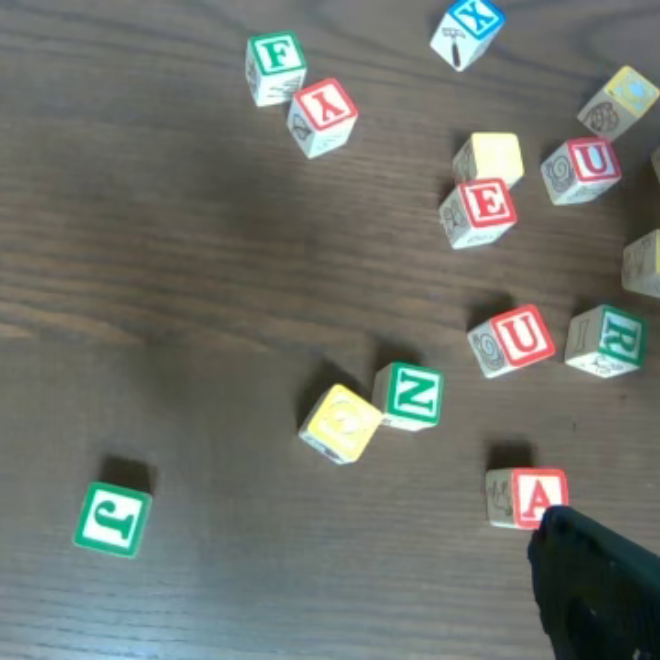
1. From the camera's view, does the yellow block @ [631, 88] sit left or right of the gripper?
right
2. Which way across the photo must the cube @ [112, 519] be dragged so that it reaches the yellow block @ [631, 88]? Answer right or left.
right
3. In the image, should the cube @ [112, 519] move up or down to reach the yellow block @ [631, 88]?
up
4. Moving forward 28 centimeters, would the gripper's fingertips go farther than the cube @ [112, 519]? True or false?
true
